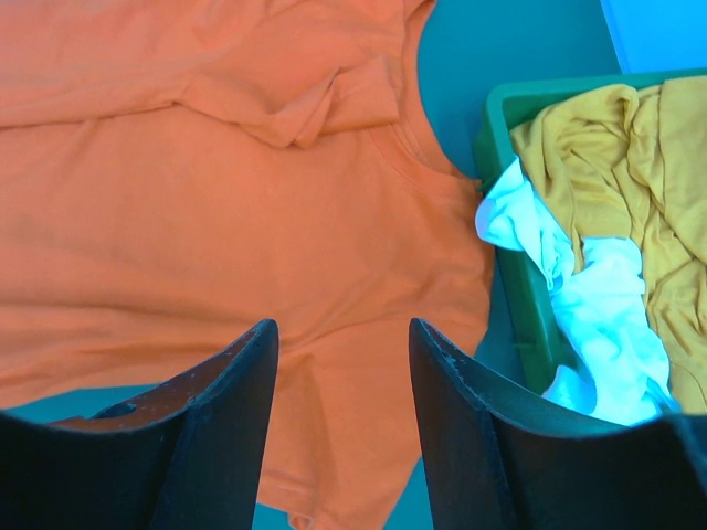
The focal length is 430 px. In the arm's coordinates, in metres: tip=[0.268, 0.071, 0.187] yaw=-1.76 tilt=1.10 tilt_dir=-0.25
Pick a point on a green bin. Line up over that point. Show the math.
Green bin: pixel (514, 104)
Going straight down, the gripper lands at: (316, 348)
Offset right in the picture ~ 0.139 m
Offset up in the picture ~ 0.175 m
Picture right, in the arm's axes = (cos(yaw), sin(yaw)) = (cos(-1.76), sin(-1.76)) = (-0.188, -0.982)
Picture up, in the arm's axes = (-sin(yaw), cos(yaw)) = (0.982, -0.188)
Move = offset right * picture right + offset up * picture up = 0.139 * (-0.188, -0.982) + 0.175 * (0.982, -0.188) = (0.146, -0.169) m
Target = tip + move = (0.268, 0.071) + (0.146, -0.169) = (0.414, -0.098) m
Length of the move = sqrt(0.146**2 + (-0.169)**2) = 0.223 m
Lined up before the move (within 0.02 m)? 0.223 >= 0.02, so no
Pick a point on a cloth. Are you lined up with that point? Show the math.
Cloth: pixel (222, 165)
Going straight down, the gripper lands at: (316, 348)
Offset right in the picture ~ -0.075 m
Offset up in the picture ~ 0.134 m
Picture right, in the arm's axes = (cos(yaw), sin(yaw)) = (cos(-1.76), sin(-1.76)) = (-0.188, -0.982)
Picture up, in the arm's axes = (-sin(yaw), cos(yaw)) = (0.982, -0.188)
Move = offset right * picture right + offset up * picture up = -0.075 * (-0.188, -0.982) + 0.134 * (0.982, -0.188) = (0.146, 0.048) m
Target = tip + move = (0.268, 0.071) + (0.146, 0.048) = (0.414, 0.119) m
Length of the move = sqrt(0.146**2 + 0.048**2) = 0.154 m
Lined up (within 0.02 m)? 0.154 >= 0.02, so no
